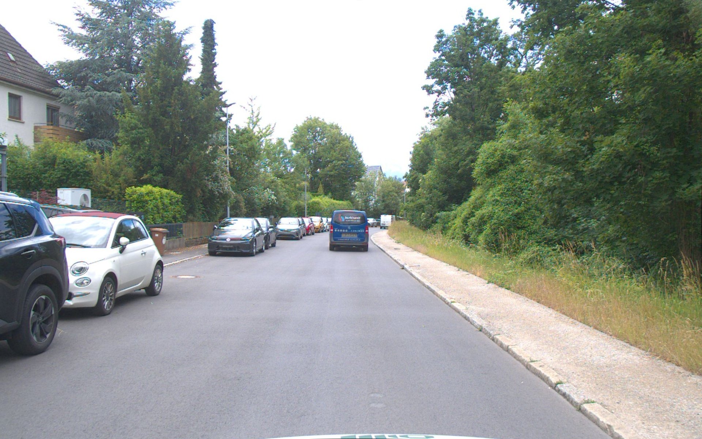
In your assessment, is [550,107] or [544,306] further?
[550,107]

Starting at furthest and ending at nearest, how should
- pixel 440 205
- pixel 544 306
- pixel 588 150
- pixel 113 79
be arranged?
pixel 440 205 → pixel 113 79 → pixel 588 150 → pixel 544 306

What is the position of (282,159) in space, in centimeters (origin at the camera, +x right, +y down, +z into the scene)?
(-791, -575, 6307)

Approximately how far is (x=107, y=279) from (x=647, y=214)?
12.2 meters

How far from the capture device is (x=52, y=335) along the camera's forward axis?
660 centimetres

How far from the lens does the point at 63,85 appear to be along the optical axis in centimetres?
3876

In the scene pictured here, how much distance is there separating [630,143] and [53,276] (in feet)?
37.8

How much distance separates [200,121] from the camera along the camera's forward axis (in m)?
26.4

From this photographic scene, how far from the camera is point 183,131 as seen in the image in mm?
26059

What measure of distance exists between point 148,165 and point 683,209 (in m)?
20.7

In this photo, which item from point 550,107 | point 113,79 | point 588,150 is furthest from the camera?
point 113,79

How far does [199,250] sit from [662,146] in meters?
18.4

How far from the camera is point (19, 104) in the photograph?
115 ft

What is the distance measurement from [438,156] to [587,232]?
22719 mm

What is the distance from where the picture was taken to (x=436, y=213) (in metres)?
39.9

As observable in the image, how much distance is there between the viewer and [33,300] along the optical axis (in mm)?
6274

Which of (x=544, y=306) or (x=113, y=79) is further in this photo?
(x=113, y=79)

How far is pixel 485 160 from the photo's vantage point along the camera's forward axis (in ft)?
87.8

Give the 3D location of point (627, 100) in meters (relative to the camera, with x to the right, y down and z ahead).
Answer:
(5.82, -2.37, 12.70)

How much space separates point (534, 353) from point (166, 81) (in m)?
22.6

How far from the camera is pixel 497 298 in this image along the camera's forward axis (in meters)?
11.2

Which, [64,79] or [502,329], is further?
[64,79]

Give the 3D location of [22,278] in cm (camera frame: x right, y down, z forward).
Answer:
(-336, 60, 594)
